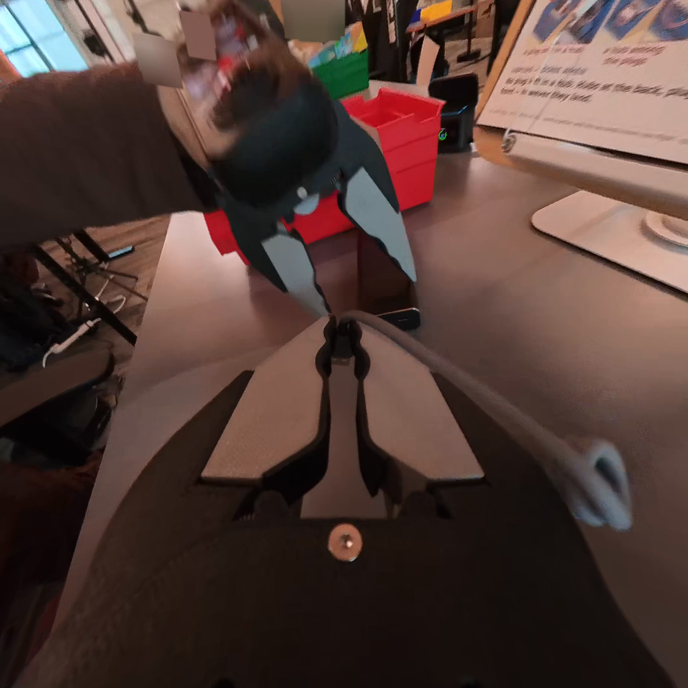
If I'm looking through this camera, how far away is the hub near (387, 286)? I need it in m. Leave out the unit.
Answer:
0.259
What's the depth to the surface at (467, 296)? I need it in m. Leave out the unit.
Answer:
0.257
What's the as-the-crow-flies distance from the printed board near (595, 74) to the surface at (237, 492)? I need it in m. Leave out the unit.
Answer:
0.306
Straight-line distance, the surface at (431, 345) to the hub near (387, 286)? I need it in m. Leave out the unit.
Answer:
0.066
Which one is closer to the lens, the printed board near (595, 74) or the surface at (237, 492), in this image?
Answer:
surface at (237, 492)
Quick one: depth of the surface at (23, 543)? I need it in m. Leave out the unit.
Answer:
0.269
